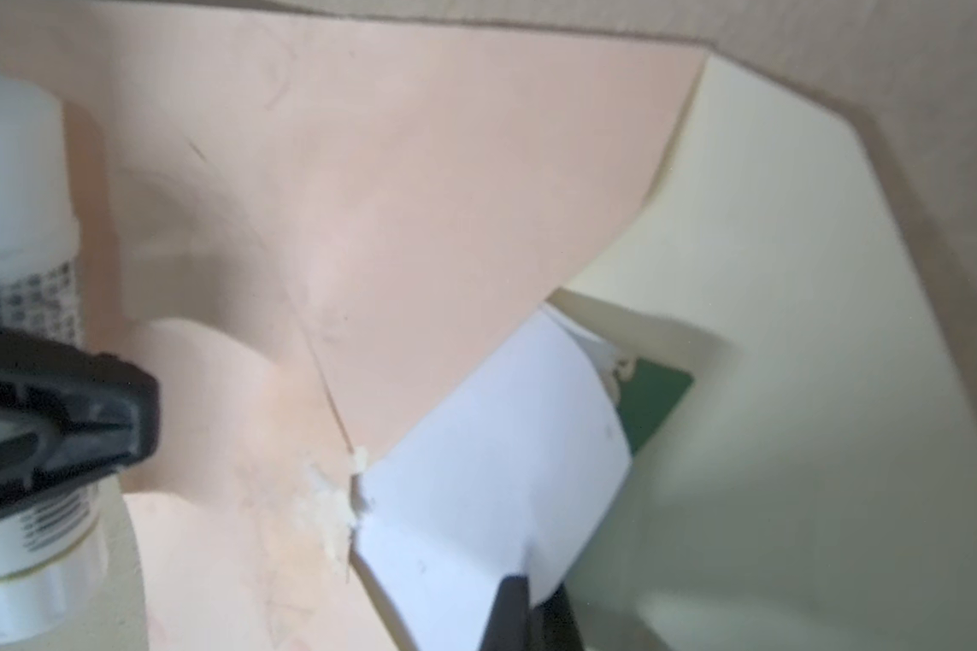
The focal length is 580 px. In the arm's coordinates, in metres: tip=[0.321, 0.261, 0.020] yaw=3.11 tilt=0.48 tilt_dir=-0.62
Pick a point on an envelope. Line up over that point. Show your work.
Envelope: at (395, 180)
Spot straight below the gripper: (532, 601)
Gap right in the image: about -0.021 m
Gap up in the image: about 0.065 m
Image right, in the arm's axes = (cos(yaw), sin(yaw)) = (cos(3.11), sin(3.11)) = (-1.000, 0.032)
Image up, in the arm's axes = (-sin(yaw), cos(yaw)) = (-0.032, -1.000)
Move = gap right * image right + gap up * image up = -0.021 * (-1.000, 0.032) + 0.065 * (-0.032, -1.000) = (0.019, -0.066) m
Target = tip + move = (0.321, 0.261) + (0.019, -0.066) = (0.340, 0.195) m
Length of the move = sqrt(0.019^2 + (-0.066)^2) = 0.069 m
Lined up already (within 0.02 m)? 0.069 >= 0.02, so no
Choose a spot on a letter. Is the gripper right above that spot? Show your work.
Letter: at (499, 482)
Spot straight below the gripper: (532, 601)
Gap right in the image: about -0.005 m
Gap up in the image: about 0.021 m
Image right, in the arm's axes = (cos(yaw), sin(yaw)) = (cos(3.11), sin(3.11)) = (-1.000, 0.032)
Image up, in the arm's axes = (-sin(yaw), cos(yaw)) = (-0.032, -1.000)
Move = gap right * image right + gap up * image up = -0.005 * (-1.000, 0.032) + 0.021 * (-0.032, -1.000) = (0.004, -0.021) m
Target = tip + move = (0.321, 0.261) + (0.004, -0.021) = (0.325, 0.240) m
Length of the move = sqrt(0.004^2 + (-0.021)^2) = 0.021 m
Lined up (within 0.02 m)? 0.021 >= 0.02, so no
